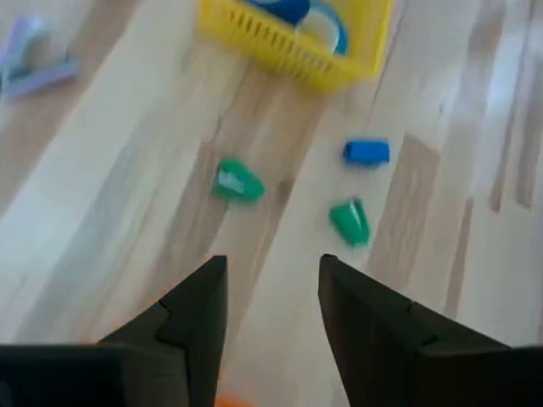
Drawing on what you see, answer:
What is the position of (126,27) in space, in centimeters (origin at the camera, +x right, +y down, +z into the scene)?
(-11.3, -13.7, 27.6)

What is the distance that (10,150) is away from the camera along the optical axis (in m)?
0.226

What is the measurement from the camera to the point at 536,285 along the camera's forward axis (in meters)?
0.400

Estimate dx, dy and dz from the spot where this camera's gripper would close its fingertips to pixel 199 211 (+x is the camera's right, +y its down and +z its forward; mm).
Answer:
(-55, -14, 160)

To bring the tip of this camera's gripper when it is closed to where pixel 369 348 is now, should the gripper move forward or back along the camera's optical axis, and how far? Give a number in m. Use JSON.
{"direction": "back", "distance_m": 0.035}

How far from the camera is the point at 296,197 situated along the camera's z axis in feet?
1.005

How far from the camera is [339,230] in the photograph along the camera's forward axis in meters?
0.310

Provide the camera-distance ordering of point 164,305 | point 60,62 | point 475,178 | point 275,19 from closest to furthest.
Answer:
point 164,305
point 60,62
point 275,19
point 475,178

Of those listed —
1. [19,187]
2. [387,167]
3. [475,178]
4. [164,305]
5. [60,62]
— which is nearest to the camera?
[164,305]

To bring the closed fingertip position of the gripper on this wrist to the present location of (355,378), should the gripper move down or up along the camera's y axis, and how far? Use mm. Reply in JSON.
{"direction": "down", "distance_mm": 19}

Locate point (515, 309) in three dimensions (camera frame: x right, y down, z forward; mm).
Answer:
(242, 106, 381)

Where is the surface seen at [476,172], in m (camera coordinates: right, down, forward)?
(0.213, -0.032, 0.399)

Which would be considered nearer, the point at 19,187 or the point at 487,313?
the point at 19,187

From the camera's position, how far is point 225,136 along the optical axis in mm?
291

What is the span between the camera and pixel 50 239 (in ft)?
0.742

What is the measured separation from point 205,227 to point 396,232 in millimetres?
177

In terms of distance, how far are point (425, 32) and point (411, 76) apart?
2.57 inches

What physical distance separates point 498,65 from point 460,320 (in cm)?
30.5

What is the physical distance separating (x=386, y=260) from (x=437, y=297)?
63 mm

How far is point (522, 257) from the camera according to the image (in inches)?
15.77

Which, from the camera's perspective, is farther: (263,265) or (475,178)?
(475,178)

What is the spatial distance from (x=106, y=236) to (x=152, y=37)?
0.161 metres

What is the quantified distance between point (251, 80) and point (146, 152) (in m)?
0.111

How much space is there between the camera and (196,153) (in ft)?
0.914

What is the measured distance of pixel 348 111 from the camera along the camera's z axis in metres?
0.347

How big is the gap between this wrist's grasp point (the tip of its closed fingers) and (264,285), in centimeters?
17.5

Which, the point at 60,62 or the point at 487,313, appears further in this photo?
the point at 487,313
